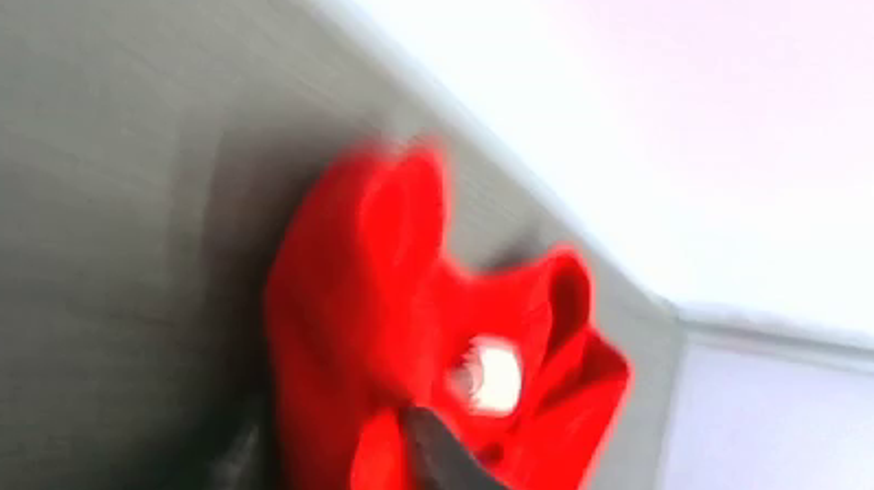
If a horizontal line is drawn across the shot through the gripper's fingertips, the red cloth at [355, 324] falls above it.
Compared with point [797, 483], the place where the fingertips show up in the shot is higher.
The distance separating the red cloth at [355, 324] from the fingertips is 2 centimetres.
